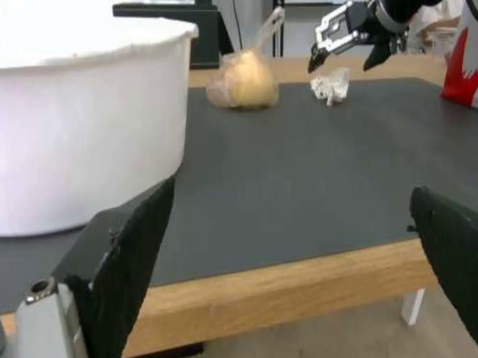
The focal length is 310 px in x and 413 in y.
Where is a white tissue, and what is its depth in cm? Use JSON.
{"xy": [332, 88], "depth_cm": 46.9}
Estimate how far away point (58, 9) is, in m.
0.655
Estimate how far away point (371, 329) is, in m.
1.174
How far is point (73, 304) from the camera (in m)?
0.074
